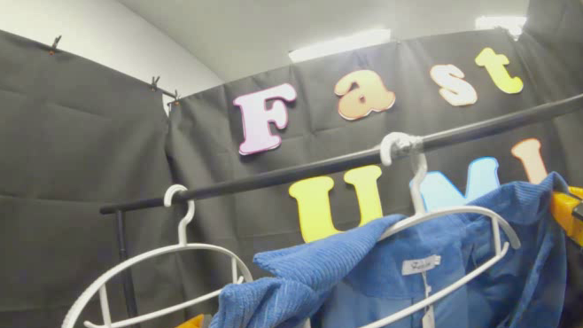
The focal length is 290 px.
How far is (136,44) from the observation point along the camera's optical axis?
1.58 m

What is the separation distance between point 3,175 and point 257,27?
2.46 metres

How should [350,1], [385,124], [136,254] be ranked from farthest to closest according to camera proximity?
[350,1]
[385,124]
[136,254]

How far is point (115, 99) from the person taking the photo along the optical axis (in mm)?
1006

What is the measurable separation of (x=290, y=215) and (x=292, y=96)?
1.853 feet

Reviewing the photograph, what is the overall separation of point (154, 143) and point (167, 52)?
4.390ft

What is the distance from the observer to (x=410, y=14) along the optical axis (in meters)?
2.36

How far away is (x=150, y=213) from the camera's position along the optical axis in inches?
38.23

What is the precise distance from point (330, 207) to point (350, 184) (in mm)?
118

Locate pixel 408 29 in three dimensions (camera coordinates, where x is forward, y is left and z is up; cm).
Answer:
(264.9, -142.7, 163.4)

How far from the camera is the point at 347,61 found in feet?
3.97

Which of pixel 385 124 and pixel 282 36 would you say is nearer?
pixel 385 124

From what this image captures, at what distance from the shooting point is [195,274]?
36.94 inches

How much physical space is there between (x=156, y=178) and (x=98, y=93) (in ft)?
1.59

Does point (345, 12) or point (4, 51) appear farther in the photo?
point (345, 12)

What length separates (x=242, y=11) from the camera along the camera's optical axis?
6.800ft

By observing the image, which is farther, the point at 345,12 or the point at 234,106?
the point at 345,12

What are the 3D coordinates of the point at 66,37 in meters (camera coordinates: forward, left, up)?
(0.956, 1.076, 0.762)

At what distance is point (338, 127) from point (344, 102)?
5.19 inches

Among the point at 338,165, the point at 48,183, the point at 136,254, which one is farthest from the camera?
the point at 136,254

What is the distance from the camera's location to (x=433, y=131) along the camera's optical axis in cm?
97.2

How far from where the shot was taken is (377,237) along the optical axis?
21.8 centimetres

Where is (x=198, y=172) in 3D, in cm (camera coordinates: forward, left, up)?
(112.0, 38.0, -4.0)
